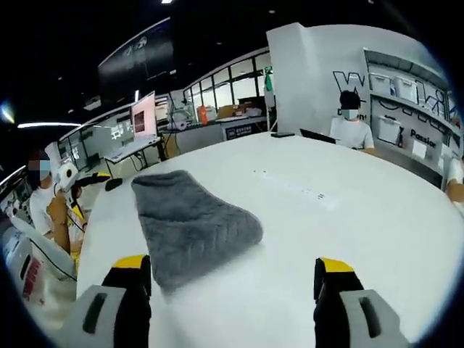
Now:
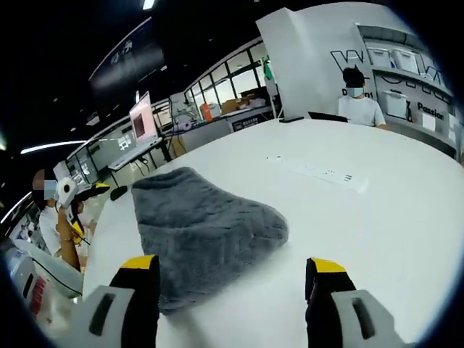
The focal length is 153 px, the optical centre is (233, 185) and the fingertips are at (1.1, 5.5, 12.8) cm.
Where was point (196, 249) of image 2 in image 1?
[193, 239]
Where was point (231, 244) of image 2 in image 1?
[221, 237]
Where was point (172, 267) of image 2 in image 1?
[174, 251]
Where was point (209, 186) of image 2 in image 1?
[203, 191]
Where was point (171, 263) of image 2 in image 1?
[174, 248]
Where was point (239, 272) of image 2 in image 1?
[225, 259]
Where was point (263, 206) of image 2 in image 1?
[246, 212]
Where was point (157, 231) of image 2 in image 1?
[159, 223]
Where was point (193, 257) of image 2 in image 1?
[192, 244]
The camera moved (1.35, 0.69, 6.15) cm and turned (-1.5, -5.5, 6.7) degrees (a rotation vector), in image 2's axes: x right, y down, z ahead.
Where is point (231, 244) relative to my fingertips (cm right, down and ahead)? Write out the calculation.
In image 1: (221, 237)
Lens distortion: small
With the camera's turn undone = (221, 237) rotated by (1.5, 5.5, -6.7) degrees = (242, 233)
Shift in x = 242 - 231 = 11 px
Pixels from centre = 242 - 233 = 9 px
Depth = (focal length * move right - pixels from centre * move ahead) / shift = (153 * 1.35 - 9 * 6.15) / 11 = (206.55 - 55.35) / 11 = 151.2 / 11 = 13.7 cm
Right of the camera ~ -0.2 cm
Down from the camera ~ 5.6 cm
Offset = (right, down, depth) - fingertips = (-0.2, 5.6, 13.7) - (1.1, 5.5, 12.8) = (-1.3, 0.1, 0.9) cm
Between the fingers? maybe
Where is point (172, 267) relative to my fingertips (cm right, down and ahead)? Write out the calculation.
In image 1: (174, 251)
Lens distortion: too large to triangulate
Depth ~ 13.6 cm
Right of the camera ~ -6.5 cm
Down from the camera ~ 8.6 cm
Offset = (right, down, depth) - fingertips = (-6.5, 8.6, 13.6) - (1.1, 5.5, 12.8) = (-7.6, 3.1, 0.8) cm
Between the fingers? no
